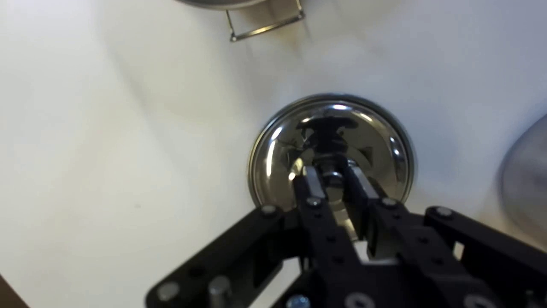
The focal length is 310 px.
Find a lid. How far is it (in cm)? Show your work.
Pixel: (340, 119)
Edge pixels: (250, 156), (409, 144)
Span in pixels = √((409 − 250)² + (156 − 144)²) = 159 px
Actual span ≈ 8.9 cm
Depth = focal length × actual span ÷ span in pixels = 310 × 8.9 ÷ 159 = 17.4 cm
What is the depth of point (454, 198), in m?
0.187
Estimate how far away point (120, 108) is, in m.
0.184
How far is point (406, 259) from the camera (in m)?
0.094
